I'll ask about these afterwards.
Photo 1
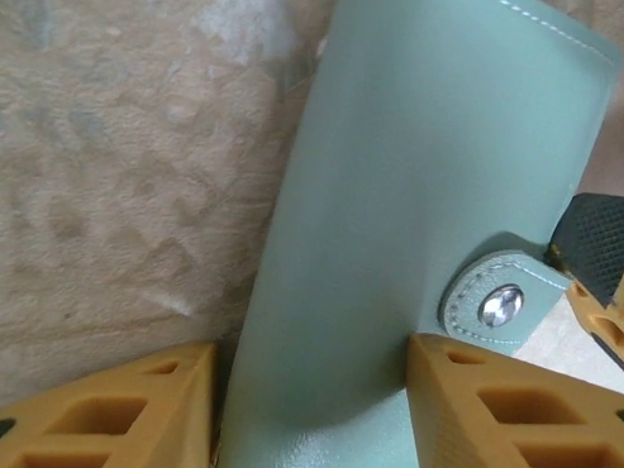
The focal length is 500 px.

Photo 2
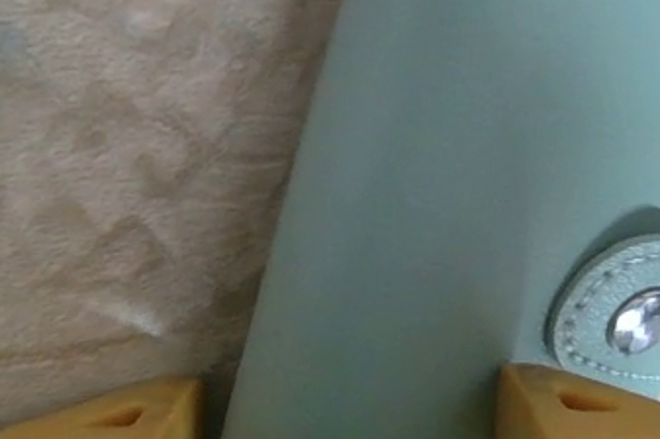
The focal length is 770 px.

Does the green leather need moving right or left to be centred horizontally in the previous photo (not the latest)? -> Left.
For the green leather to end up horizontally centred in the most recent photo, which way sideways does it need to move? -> Left.
